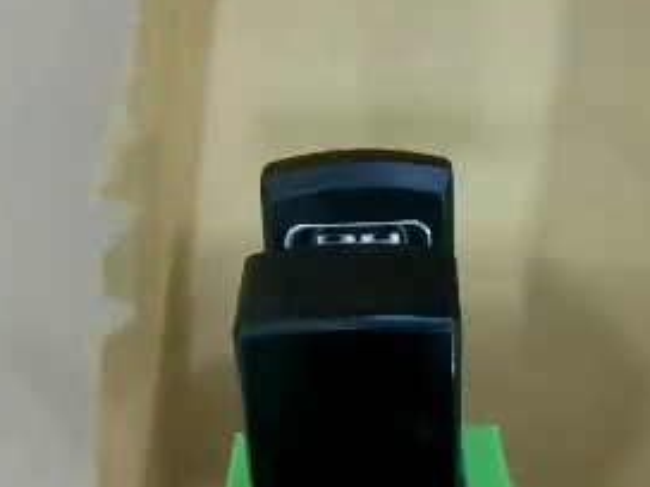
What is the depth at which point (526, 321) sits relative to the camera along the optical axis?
263 mm

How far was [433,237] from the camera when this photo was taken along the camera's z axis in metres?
0.131

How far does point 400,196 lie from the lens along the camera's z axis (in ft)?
0.430

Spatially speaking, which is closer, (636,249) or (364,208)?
(364,208)

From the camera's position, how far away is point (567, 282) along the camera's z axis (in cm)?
26.0

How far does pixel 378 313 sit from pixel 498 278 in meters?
0.167

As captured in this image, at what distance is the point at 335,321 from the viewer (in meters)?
0.100

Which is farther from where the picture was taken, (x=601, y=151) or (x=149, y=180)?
(x=601, y=151)

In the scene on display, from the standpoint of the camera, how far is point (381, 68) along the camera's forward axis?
0.818 ft

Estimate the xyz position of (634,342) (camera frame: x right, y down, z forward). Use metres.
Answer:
(0.099, 0.032, 0.264)

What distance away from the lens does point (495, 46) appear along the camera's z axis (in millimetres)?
248

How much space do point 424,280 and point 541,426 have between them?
18.1cm

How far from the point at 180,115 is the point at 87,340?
0.288 feet

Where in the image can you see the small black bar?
[347,340]

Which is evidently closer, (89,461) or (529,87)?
(529,87)

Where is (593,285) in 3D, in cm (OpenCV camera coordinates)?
(8.4, 1.3, 26.0)

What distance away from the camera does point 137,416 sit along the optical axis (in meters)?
0.205

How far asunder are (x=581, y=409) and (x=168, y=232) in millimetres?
143
